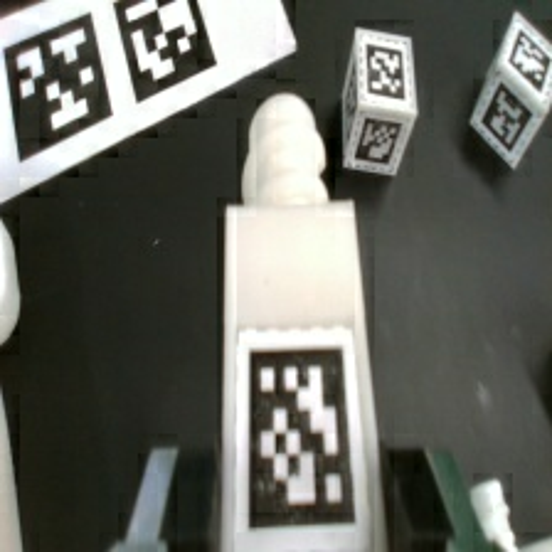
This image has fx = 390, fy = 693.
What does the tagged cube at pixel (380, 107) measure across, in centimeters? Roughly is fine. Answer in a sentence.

Width-wise, the tagged cube at pixel (380, 107) comes in at 4 centimetres.

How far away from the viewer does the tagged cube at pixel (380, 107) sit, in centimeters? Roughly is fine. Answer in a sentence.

Looking through the camera, the tagged cube at pixel (380, 107) is about 20 centimetres away.

